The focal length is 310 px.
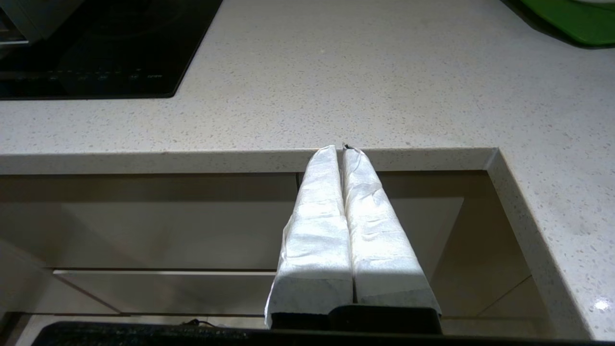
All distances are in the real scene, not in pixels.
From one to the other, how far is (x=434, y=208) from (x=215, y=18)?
19.09 inches

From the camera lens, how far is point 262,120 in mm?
357

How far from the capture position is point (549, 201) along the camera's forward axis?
0.279 m

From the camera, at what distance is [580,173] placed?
29.8 cm

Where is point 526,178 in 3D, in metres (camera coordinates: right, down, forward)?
(0.210, 0.003, 0.296)

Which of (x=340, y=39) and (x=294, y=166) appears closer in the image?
(x=294, y=166)

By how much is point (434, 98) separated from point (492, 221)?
0.169 meters

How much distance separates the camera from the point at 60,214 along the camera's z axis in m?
0.413

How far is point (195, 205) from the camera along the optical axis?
0.394 meters

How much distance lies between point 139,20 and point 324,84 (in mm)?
385

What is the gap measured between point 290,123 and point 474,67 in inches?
10.44

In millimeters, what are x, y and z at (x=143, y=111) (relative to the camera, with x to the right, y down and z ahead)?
(-205, -78, 379)

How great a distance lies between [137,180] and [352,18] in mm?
415

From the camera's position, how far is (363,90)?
38.8 centimetres

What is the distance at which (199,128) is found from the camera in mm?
353

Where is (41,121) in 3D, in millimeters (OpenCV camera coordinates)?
(-333, -66, 379)

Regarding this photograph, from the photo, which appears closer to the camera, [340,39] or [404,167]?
[404,167]

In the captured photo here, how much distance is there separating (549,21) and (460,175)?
31.7cm

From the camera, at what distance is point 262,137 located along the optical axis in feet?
1.108

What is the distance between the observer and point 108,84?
0.415 metres
